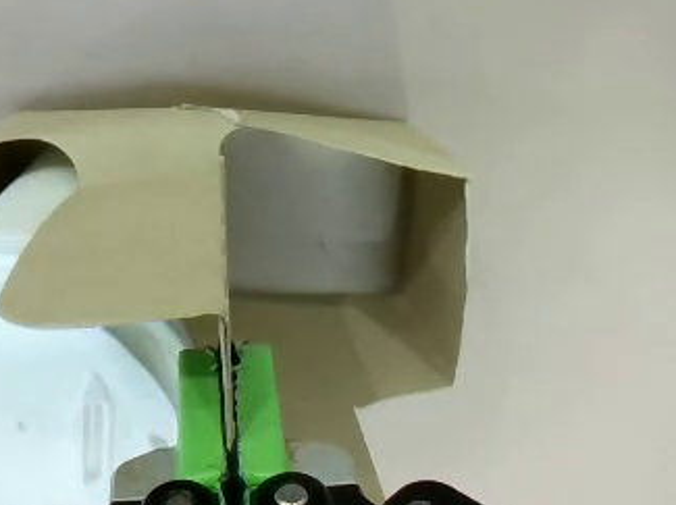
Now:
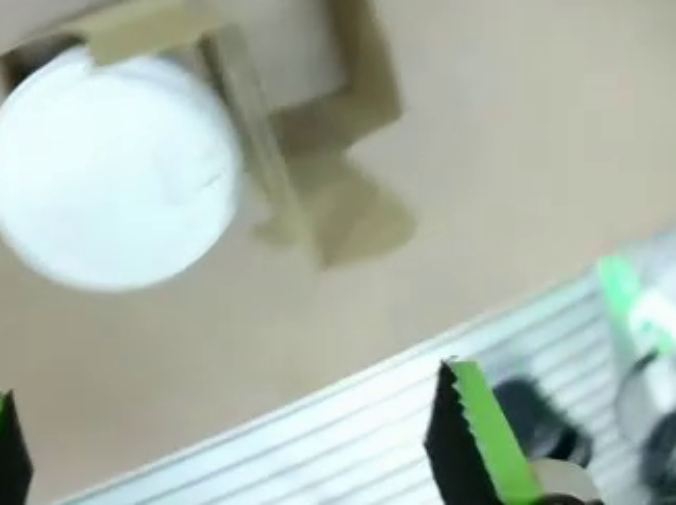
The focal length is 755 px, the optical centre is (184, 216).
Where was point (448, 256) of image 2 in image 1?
out of view
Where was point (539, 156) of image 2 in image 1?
[560, 438]
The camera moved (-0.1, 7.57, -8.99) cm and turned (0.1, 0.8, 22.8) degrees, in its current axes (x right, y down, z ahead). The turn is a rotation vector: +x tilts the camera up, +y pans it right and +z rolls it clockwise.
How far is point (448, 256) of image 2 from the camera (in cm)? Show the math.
Match in image 1: out of view, so can't triangulate
Estimated depth ≈ 48.5 cm
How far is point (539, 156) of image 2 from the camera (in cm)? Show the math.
Match in image 1: (560, 438)
Lens distortion: too large to triangulate
Estimated depth ≈ 47.1 cm
